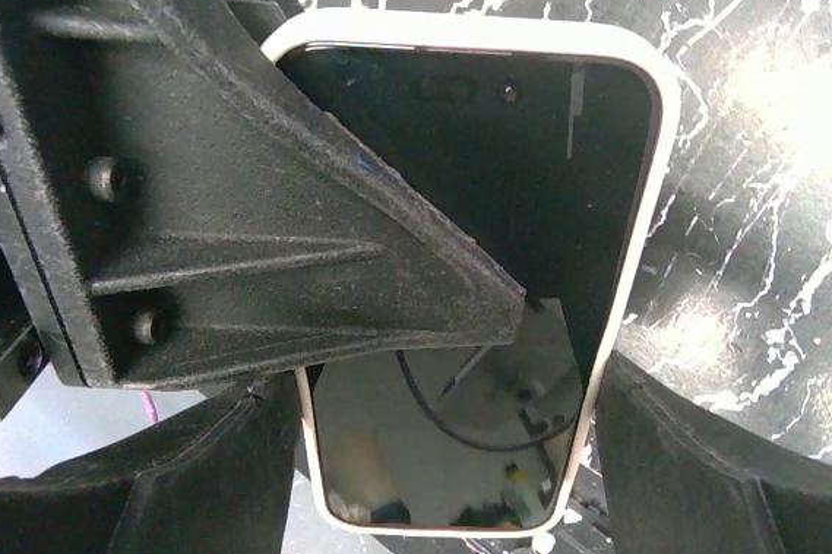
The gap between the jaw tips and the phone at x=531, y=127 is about 70 mm.
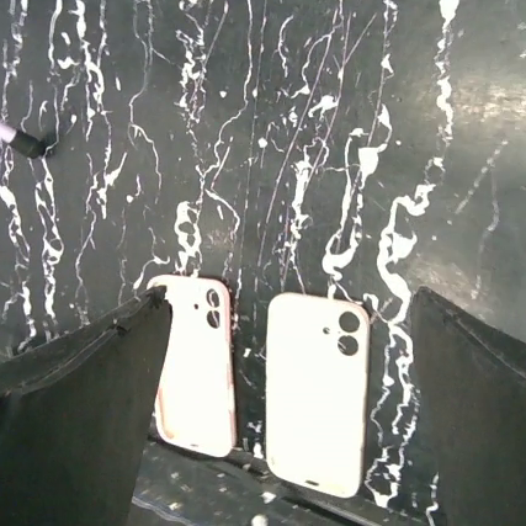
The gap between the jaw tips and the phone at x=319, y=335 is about 216 mm.
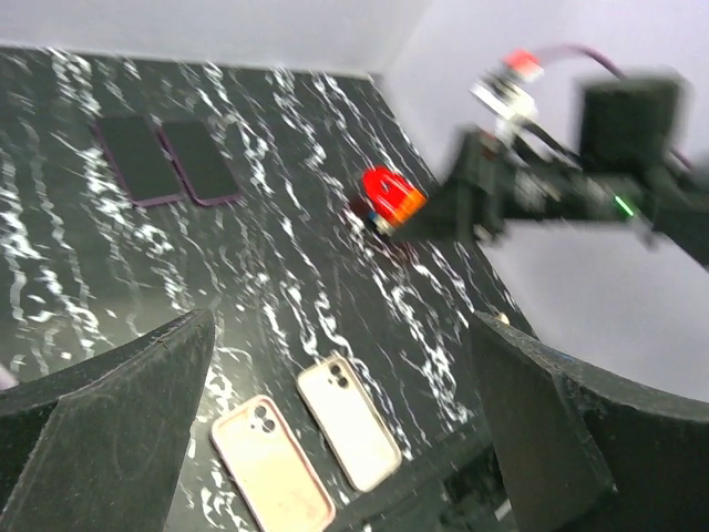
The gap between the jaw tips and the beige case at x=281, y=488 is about 376 mm.
